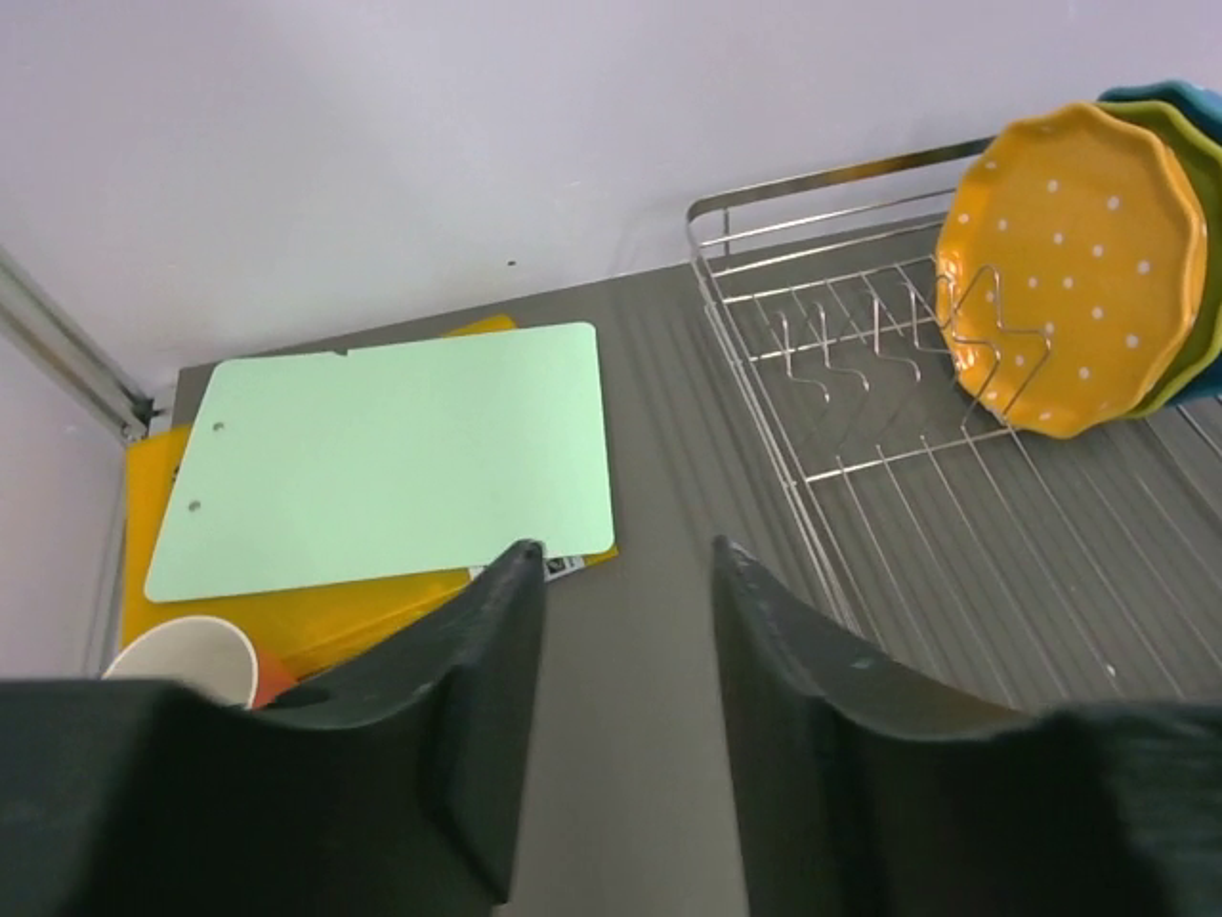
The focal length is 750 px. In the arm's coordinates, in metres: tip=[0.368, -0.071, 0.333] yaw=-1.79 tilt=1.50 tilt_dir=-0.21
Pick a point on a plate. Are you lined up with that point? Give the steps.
Plate: at (1072, 243)
Where the gripper would land if it went straight down: (667, 837)
Error right in the picture ≈ 0.255 m
Error up in the picture ≈ 0.298 m
Picture right, in the arm's axes = (cos(yaw), sin(yaw)) = (cos(-1.79), sin(-1.79)) = (-0.217, -0.976)
Picture up, in the arm's axes = (-sin(yaw), cos(yaw)) = (0.976, -0.217)
Move = error right * picture right + error up * picture up = 0.255 * (-0.217, -0.976) + 0.298 * (0.976, -0.217) = (0.236, -0.314) m
Target = tip + move = (0.368, -0.071) + (0.236, -0.314) = (0.604, -0.385) m
Distance to move = sqrt(0.236^2 + (-0.314)^2) = 0.393 m
Lined up (within 0.02 m)? 0.393 >= 0.02, so no
